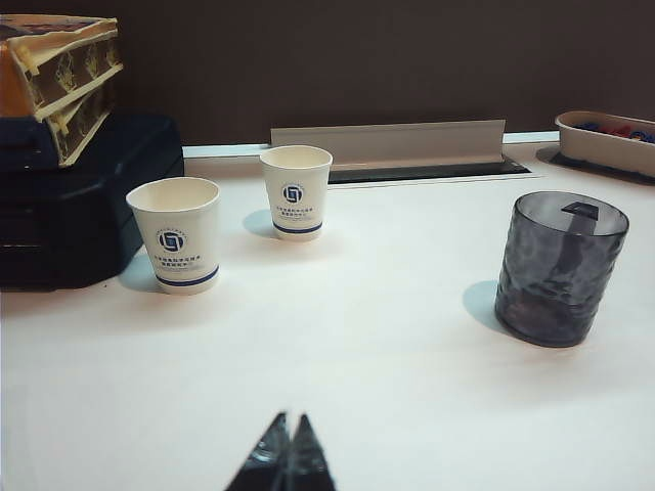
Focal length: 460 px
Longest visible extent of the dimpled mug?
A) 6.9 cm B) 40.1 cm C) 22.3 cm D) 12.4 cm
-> D
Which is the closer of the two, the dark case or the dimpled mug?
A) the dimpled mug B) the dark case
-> A
